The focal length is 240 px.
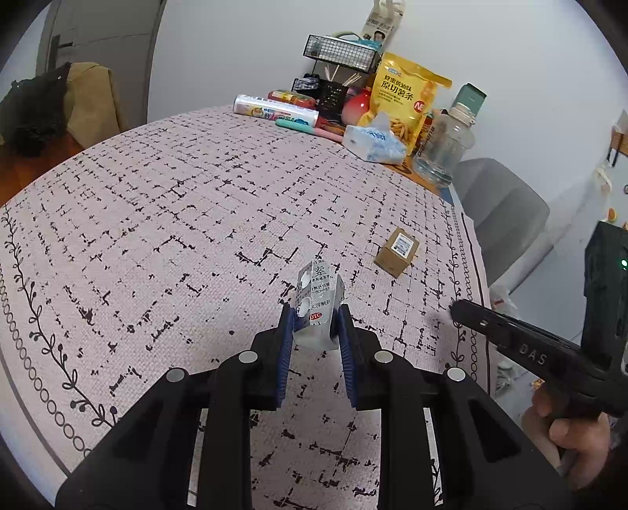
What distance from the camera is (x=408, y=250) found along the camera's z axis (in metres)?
0.24

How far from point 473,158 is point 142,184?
1047mm

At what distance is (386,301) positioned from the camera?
21.8 centimetres

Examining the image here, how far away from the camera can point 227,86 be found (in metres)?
0.97

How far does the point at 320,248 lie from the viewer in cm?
24.1

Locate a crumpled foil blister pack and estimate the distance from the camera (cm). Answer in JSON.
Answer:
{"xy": [319, 302], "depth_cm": 12.6}

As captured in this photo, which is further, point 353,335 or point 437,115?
point 437,115

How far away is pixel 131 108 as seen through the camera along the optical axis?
1.09 metres

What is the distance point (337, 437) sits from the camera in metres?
0.12

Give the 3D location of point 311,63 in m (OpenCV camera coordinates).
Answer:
(-0.007, -0.790, 0.791)

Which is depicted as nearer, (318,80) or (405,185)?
(405,185)

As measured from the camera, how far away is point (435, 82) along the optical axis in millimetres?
473

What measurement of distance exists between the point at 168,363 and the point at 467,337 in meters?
0.28

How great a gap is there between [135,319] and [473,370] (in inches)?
11.87

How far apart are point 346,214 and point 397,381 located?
0.26 m

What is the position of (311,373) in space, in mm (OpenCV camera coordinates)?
(-1, 83, 149)

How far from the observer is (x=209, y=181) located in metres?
0.27

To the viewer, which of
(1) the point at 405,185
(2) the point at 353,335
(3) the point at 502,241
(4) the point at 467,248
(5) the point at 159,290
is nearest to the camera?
(2) the point at 353,335

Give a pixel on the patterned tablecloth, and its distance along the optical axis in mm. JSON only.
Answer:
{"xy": [177, 220], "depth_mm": 208}
